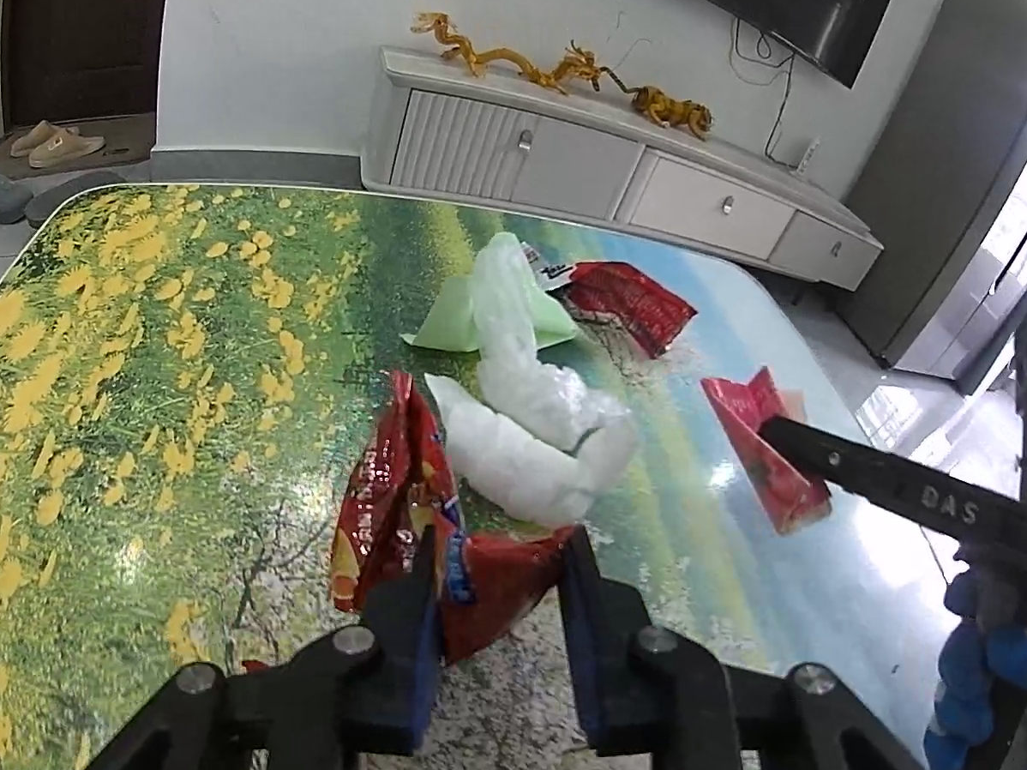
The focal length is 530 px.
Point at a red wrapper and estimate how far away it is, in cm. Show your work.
Location: (606, 290)
Endpoints: (569, 274), (680, 331)
Apparent size = √((680 − 569)² + (331 − 274)²) = 125 px
Real size ≈ 7.1 cm
Depth = focal length × real size ÷ apparent size = 530 × 7.1 ÷ 125 = 30.1 cm
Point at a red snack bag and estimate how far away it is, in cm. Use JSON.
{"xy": [792, 499], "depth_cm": 18.3}
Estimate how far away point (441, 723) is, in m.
0.139
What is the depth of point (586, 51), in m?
1.174
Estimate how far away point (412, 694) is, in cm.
7.0
